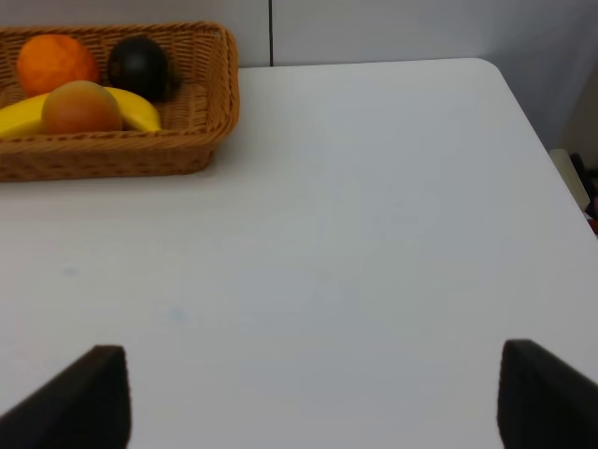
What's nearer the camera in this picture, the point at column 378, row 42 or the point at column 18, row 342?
The point at column 18, row 342.
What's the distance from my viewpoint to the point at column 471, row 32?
25.1 inches.
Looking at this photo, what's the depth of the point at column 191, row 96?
23.9 inches.
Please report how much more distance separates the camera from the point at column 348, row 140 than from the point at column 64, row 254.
3.9 inches.
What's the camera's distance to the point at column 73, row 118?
19.3 inches.
